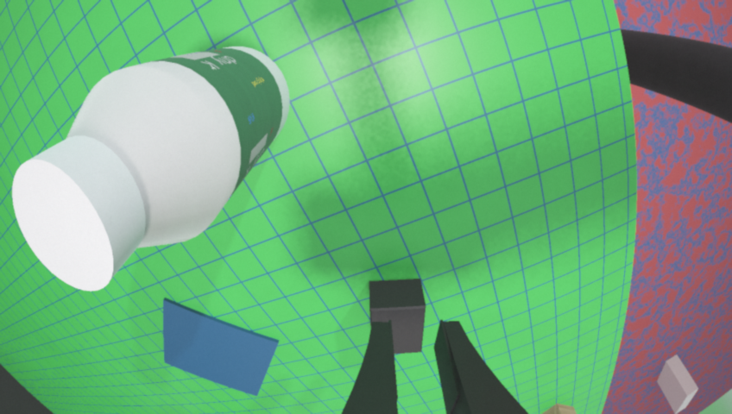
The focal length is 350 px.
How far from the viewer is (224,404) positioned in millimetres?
278

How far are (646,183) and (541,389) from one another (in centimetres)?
95.9

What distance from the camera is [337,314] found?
0.695ft

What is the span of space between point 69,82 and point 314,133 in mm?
151

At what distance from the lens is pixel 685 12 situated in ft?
1.91

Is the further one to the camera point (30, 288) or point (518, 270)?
point (30, 288)

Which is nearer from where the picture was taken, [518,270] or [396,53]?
[396,53]

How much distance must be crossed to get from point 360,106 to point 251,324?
16.1 cm

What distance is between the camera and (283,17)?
0.13 metres

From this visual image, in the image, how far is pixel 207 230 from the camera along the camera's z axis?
182mm

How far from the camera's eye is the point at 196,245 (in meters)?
0.19

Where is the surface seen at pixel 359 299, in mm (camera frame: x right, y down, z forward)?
(-4, 56, 206)

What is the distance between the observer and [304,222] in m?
0.18

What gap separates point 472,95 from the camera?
0.15m

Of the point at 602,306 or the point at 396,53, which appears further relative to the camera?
the point at 602,306

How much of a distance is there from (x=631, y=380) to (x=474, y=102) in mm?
2278

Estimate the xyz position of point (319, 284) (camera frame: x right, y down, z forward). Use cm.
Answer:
(-2.7, 4.6, 20.0)
